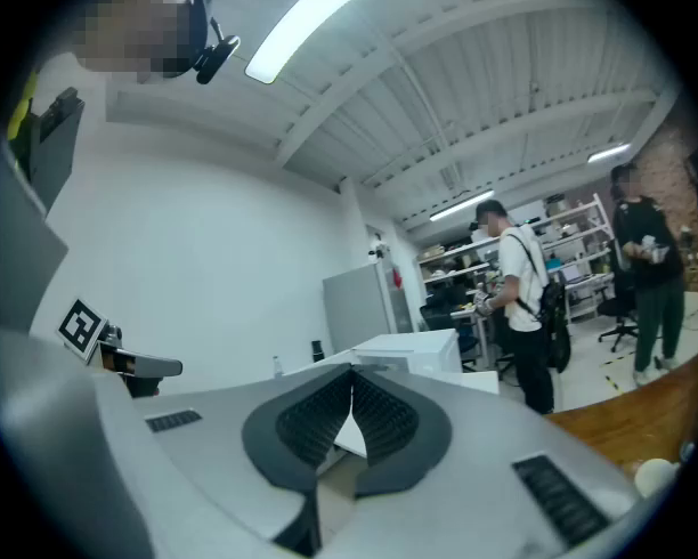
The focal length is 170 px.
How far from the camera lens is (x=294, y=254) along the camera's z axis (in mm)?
1420

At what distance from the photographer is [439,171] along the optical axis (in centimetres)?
219.7

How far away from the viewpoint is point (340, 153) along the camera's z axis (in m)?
1.751

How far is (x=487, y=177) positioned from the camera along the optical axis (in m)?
2.302

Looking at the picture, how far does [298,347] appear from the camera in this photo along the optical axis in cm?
122.7

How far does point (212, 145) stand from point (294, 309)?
1.630m

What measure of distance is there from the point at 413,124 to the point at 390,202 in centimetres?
132.9

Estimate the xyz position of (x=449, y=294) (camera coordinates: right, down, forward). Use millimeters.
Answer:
(1507, 231, 2343)

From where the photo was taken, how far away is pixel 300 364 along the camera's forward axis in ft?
3.931

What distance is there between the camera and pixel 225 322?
92.9 cm

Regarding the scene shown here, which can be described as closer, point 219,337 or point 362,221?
point 219,337

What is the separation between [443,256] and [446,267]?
9.09 inches

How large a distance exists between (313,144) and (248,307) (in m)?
1.743

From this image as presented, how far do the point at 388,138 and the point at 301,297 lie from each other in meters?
1.949

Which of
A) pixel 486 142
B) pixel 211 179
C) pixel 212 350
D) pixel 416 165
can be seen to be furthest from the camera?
pixel 416 165

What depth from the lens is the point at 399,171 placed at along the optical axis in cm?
219.5

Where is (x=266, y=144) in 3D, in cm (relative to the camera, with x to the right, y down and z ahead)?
(-84.5, -137.6, 138.8)

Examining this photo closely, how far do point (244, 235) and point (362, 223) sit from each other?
1.239 meters

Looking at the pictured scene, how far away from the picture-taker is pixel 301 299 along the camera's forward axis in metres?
1.360

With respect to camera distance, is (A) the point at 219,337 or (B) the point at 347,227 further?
(B) the point at 347,227

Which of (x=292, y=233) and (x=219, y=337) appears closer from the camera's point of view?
(x=219, y=337)

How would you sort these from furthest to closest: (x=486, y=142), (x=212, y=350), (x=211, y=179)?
1. (x=486, y=142)
2. (x=211, y=179)
3. (x=212, y=350)

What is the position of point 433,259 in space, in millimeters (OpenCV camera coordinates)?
(1652, -389, 3129)
